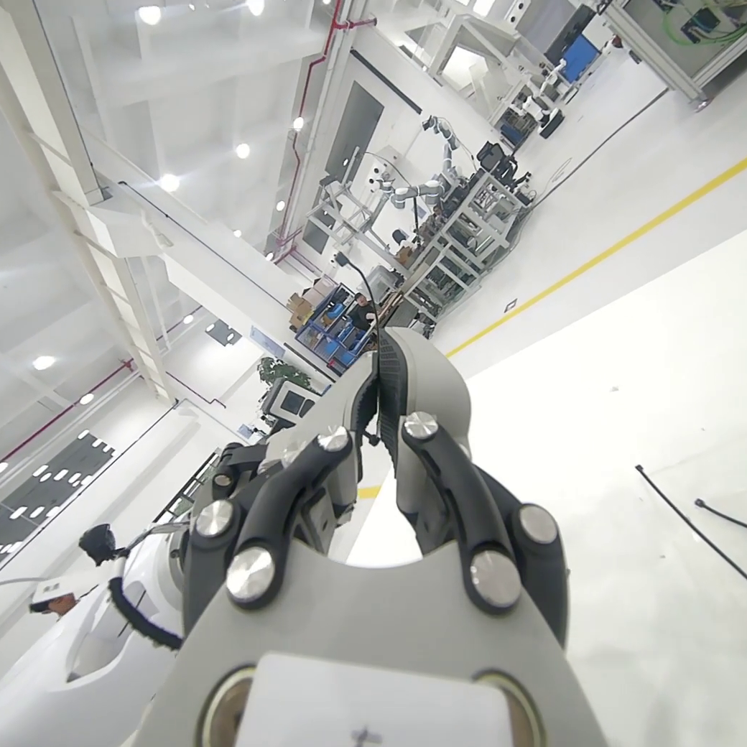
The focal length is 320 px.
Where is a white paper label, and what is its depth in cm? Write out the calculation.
Position in the image: (305, 704)
Opposite edges: (248, 702), (506, 702)
Apparent size = 506 - 248 = 258 px
Actual size ≈ 3.8 cm
Depth = focal length * actual size / apparent size = 320 * 3.8 / 258 = 4.7 cm
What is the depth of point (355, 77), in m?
5.645
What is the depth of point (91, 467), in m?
5.697
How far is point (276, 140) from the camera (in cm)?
584.0
